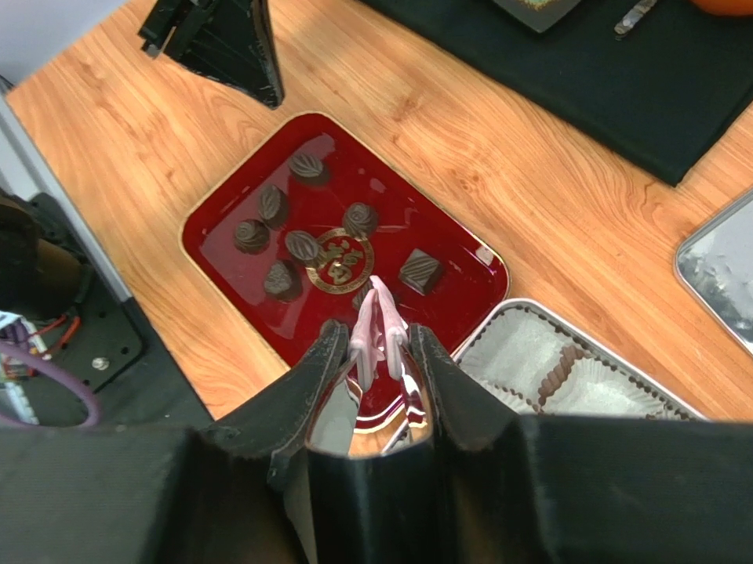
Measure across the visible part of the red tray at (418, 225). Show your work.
Actual size: about 17.0 cm
Opposite edges: (267, 341), (412, 185)
Size in pixels = sqrt((412 - 267)^2 + (341 - 185)^2) = 213 px
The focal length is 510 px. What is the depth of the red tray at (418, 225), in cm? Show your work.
Distance = focal length * actual size / size in pixels = 510 * 17.0 / 213 = 40.7 cm
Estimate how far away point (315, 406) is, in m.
0.086
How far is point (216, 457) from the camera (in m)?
0.042
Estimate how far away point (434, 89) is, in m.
0.440
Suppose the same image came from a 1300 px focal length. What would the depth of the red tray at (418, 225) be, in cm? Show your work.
Distance = focal length * actual size / size in pixels = 1300 * 17.0 / 213 = 103.8 cm
